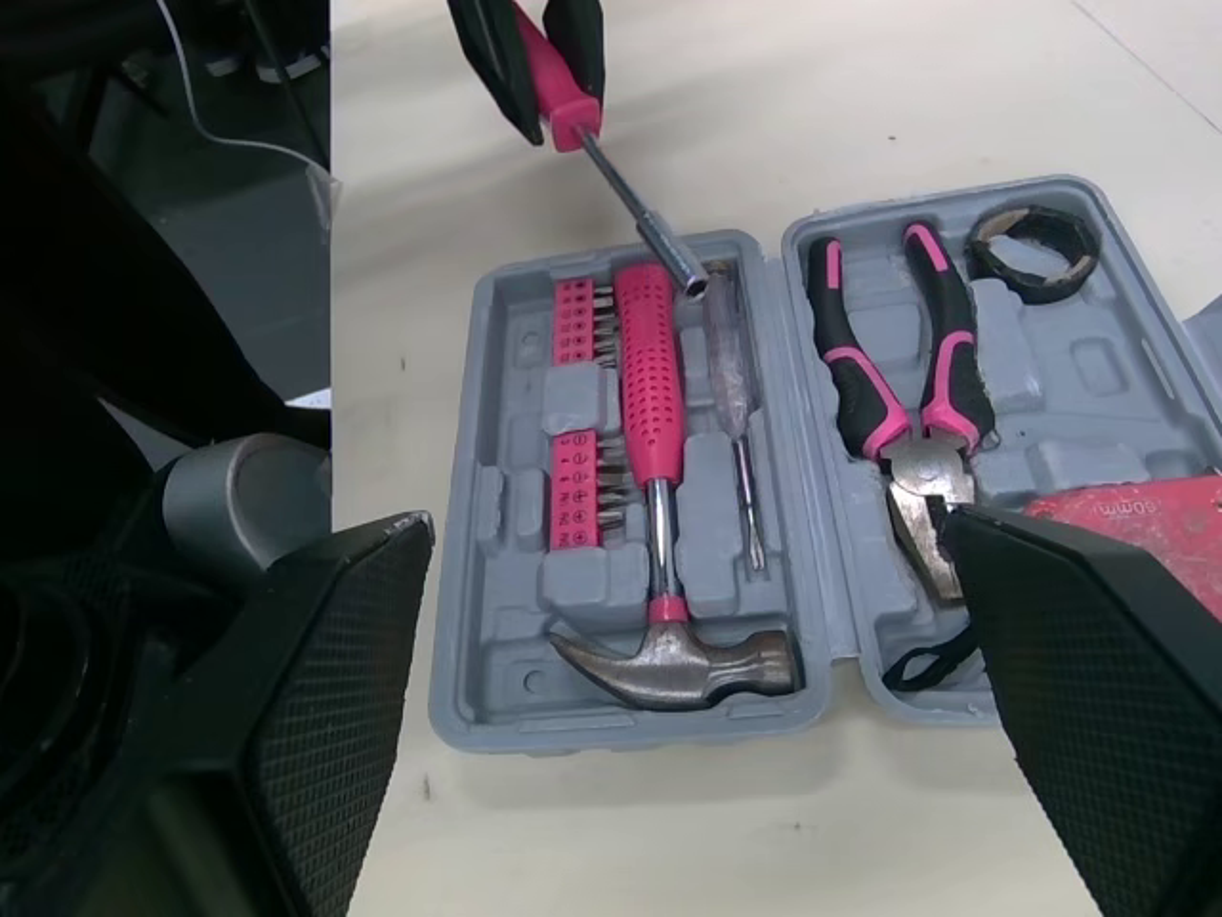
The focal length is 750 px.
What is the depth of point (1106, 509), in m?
0.227
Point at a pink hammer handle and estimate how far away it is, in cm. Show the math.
Pixel: (642, 285)
Edges: (623, 377), (676, 373)
Size in the image = √((676 - 623)² + (377 - 373)²) = 53 px
Actual size ≈ 2.1 cm
Distance = focal length · actual size / size in the image = 750 · 2.1 / 53 = 29.7 cm
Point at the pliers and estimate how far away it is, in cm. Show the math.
Pixel: (927, 467)
Edges: (839, 428), (989, 399)
Size in the image = √((989 - 839)² + (428 - 399)²) = 153 px
Actual size ≈ 5.0 cm
Distance = focal length · actual size / size in the image = 750 · 5.0 / 153 = 24.5 cm
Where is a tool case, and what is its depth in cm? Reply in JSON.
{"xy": [1100, 386], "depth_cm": 26.1}
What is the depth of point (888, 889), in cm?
20.6
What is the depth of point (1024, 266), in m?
0.295
